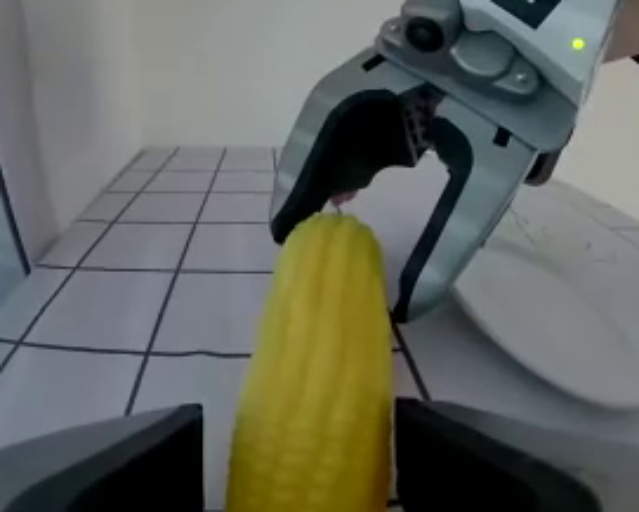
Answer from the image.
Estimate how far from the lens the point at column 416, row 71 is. The point at column 416, row 71 is at a depth of 157 mm.
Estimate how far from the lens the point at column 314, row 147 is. The point at column 314, row 147 is at a depth of 170 mm.
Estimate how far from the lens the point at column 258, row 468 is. The point at column 258, row 468 is at a depth of 75 mm.
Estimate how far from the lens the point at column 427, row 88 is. The point at column 427, row 88 is at a depth of 162 mm.
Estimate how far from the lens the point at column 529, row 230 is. The point at column 529, row 230 is at a depth of 302 mm.
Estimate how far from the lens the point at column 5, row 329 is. The point at column 5, row 329 is at a depth of 138 mm.
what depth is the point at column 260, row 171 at From where the picture was taken, the point at column 260, row 171 is about 381 mm away.
